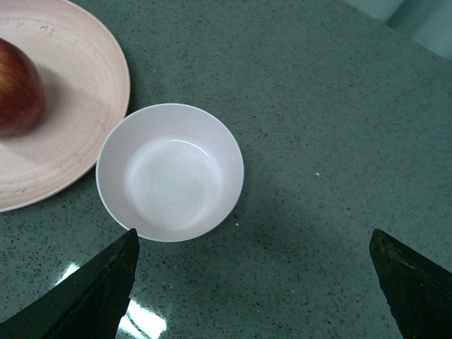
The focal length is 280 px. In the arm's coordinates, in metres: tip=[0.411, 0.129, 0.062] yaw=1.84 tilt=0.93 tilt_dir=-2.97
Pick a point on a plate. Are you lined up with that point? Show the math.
Plate: at (79, 59)
Spot straight below the gripper: (208, 268)
Gap right in the image ≈ -0.143 m
Gap up in the image ≈ 0.197 m
Image right, in the arm's axes = (cos(yaw), sin(yaw)) = (cos(1.84), sin(1.84)) = (-0.266, 0.964)
Image up, in the arm's axes = (-sin(yaw), cos(yaw)) = (-0.964, -0.266)
Move = gap right · image right + gap up · image up = -0.143 · (-0.266, 0.964) + 0.197 · (-0.964, -0.266) = (-0.152, -0.190) m
Target = tip + move = (0.411, 0.129) + (-0.152, -0.190) = (0.259, -0.061) m
Length of the move = √((-0.152)² + (-0.190)²) = 0.243 m
Lined up (within 0.02 m)? 0.243 ≥ 0.02, so no
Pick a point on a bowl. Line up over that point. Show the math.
Bowl: at (170, 166)
Spot straight below the gripper: (208, 268)
Gap right in the image ≈ -0.041 m
Gap up in the image ≈ 0.090 m
Image right, in the arm's axes = (cos(yaw), sin(yaw)) = (cos(1.84), sin(1.84)) = (-0.266, 0.964)
Image up, in the arm's axes = (-sin(yaw), cos(yaw)) = (-0.964, -0.266)
Move = gap right · image right + gap up · image up = -0.041 · (-0.266, 0.964) + 0.090 · (-0.964, -0.266) = (-0.076, -0.063) m
Target = tip + move = (0.411, 0.129) + (-0.076, -0.063) = (0.335, 0.066) m
Length of the move = √((-0.076)² + (-0.063)²) = 0.099 m
Lined up already (within 0.02 m)? 0.099 ≥ 0.02, so no
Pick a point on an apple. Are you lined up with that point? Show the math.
Apple: at (22, 97)
Spot straight below the gripper: (208, 268)
Gap right in the image ≈ -0.158 m
Gap up in the image ≈ 0.119 m
Image right, in the arm's axes = (cos(yaw), sin(yaw)) = (cos(1.84), sin(1.84)) = (-0.266, 0.964)
Image up, in the arm's axes = (-sin(yaw), cos(yaw)) = (-0.964, -0.266)
Move = gap right · image right + gap up · image up = -0.158 · (-0.266, 0.964) + 0.119 · (-0.964, -0.266) = (-0.073, -0.184) m
Target = tip + move = (0.411, 0.129) + (-0.073, -0.184) = (0.338, -0.055) m
Length of the move = √((-0.073)² + (-0.184)²) = 0.198 m
Lined up (within 0.02 m)? 0.198 ≥ 0.02, so no
